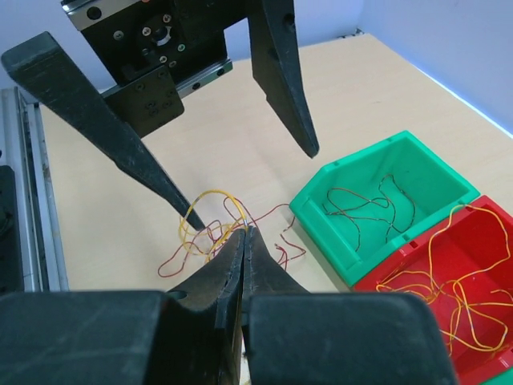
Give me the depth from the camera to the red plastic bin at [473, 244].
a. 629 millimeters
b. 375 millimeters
b.
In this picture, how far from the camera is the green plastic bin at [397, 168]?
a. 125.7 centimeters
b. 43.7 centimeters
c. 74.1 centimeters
b.
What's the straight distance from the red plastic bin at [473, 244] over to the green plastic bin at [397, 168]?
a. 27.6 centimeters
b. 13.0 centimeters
b.
